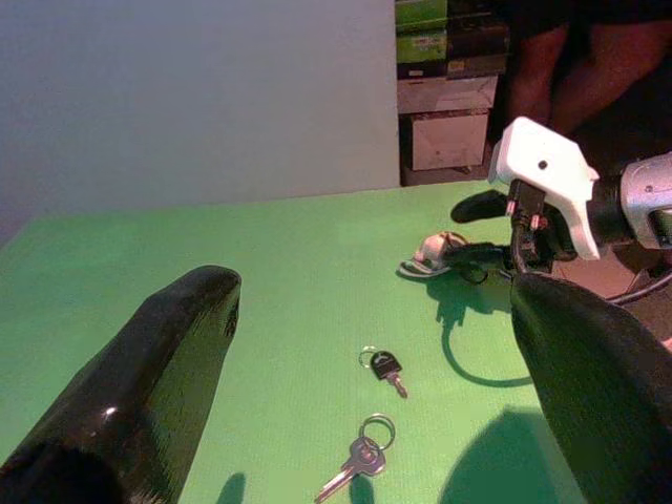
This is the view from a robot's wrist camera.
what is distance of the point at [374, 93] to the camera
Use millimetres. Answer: 444 mm.
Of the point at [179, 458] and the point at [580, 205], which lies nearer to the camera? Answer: The point at [179, 458].
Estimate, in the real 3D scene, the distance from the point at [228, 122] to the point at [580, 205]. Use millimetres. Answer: 355 mm.
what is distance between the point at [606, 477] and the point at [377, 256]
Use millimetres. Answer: 360 mm.
